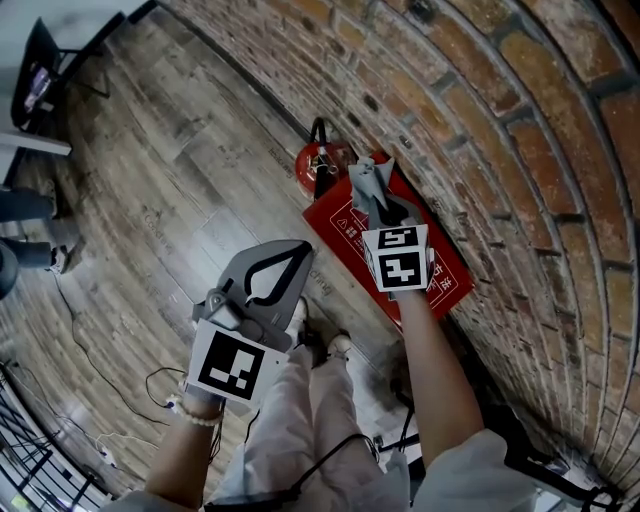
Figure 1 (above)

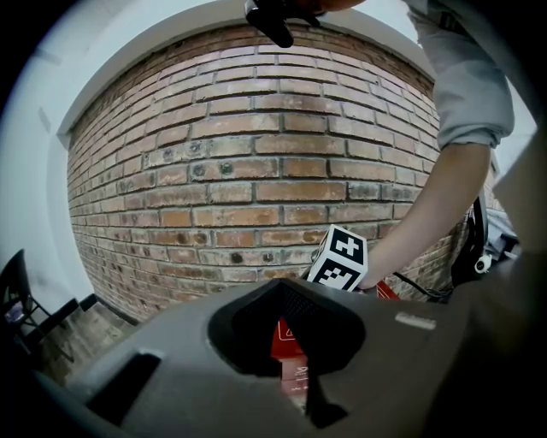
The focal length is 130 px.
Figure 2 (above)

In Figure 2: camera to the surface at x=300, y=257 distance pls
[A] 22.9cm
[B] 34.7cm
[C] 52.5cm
[B] 34.7cm

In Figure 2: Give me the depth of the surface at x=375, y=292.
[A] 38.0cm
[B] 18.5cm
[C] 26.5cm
[B] 18.5cm

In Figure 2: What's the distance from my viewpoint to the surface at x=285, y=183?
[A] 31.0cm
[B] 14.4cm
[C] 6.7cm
[A] 31.0cm

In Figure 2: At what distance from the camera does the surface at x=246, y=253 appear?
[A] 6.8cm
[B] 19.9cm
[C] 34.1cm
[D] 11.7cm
[C] 34.1cm

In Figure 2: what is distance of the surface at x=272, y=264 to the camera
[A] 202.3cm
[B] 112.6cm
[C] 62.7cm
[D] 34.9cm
[D] 34.9cm

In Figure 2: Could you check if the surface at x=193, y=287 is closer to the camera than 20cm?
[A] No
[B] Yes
[A] No

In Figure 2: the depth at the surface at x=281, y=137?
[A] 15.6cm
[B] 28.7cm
[B] 28.7cm

